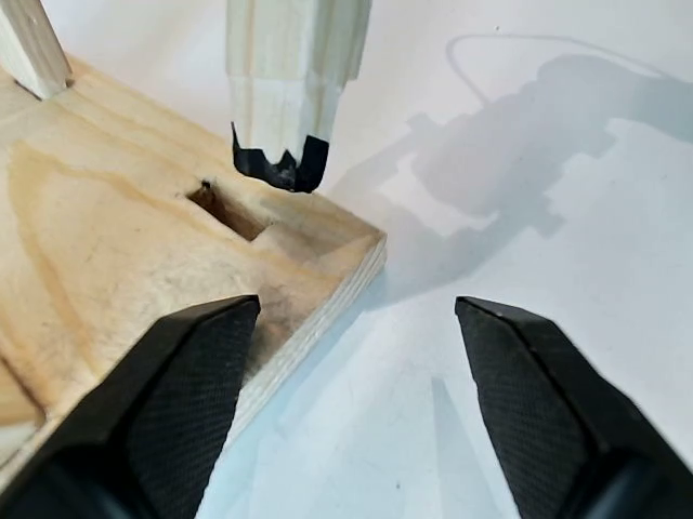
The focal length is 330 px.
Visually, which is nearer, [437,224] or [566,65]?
[437,224]

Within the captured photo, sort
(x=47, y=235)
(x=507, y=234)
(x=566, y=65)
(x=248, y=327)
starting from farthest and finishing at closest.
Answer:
(x=566, y=65)
(x=507, y=234)
(x=47, y=235)
(x=248, y=327)

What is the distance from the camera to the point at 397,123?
19.0 cm

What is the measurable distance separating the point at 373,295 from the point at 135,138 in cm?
12.3

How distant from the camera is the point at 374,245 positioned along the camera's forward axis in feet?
0.396

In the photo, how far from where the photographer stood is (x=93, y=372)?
0.293ft

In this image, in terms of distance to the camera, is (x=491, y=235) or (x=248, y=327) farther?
(x=491, y=235)

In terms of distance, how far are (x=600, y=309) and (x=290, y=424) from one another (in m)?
0.126

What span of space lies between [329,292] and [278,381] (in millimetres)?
35

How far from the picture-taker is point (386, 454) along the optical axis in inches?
4.13

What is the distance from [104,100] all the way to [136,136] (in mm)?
36

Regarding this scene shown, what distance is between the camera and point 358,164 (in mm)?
175

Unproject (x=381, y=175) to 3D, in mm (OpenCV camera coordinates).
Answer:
(15, -56, 171)

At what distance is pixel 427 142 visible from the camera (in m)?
0.182

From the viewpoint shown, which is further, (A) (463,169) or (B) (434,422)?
(A) (463,169)

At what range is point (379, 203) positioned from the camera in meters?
0.161

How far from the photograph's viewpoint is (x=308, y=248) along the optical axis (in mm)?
118

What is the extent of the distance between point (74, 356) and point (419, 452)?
0.348 ft

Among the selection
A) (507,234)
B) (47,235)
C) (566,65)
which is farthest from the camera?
(566,65)

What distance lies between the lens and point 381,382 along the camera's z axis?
11.6 centimetres

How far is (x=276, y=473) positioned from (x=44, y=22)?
21.6 cm

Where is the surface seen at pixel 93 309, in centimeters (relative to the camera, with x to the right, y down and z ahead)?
(-7.8, 0.8, 9.8)

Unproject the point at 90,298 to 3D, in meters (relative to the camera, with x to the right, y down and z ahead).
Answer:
(-0.080, 0.005, 0.100)
